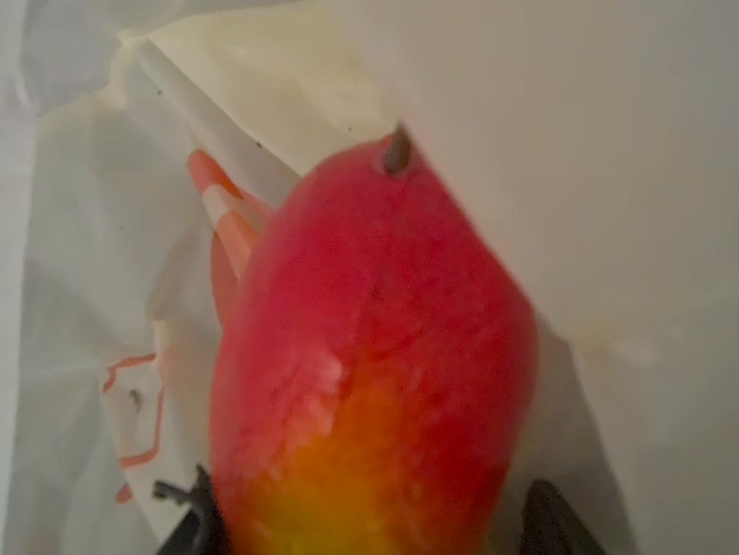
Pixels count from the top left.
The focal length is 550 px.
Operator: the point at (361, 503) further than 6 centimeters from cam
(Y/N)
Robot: Y.
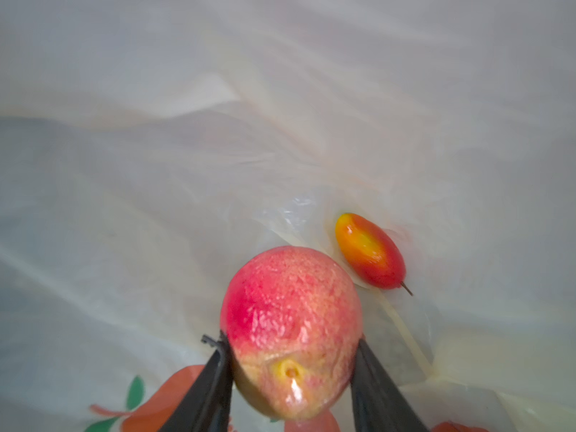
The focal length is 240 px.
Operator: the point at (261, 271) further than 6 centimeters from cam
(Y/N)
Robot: Y.
